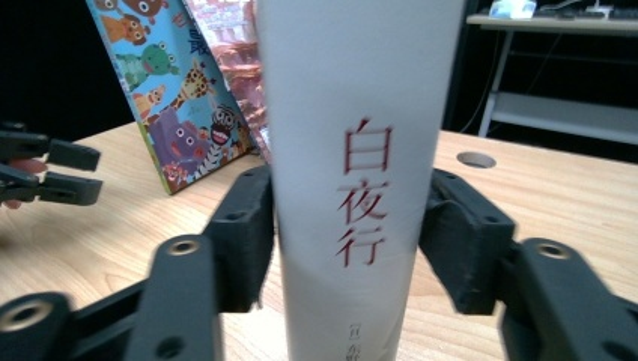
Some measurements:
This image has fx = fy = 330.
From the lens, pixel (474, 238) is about 2.9 in away.
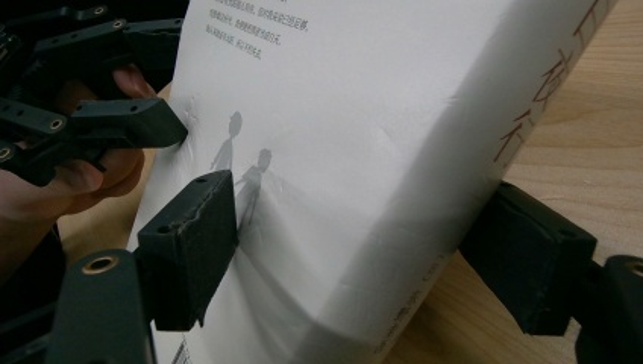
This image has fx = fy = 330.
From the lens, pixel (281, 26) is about 3.7 in away.
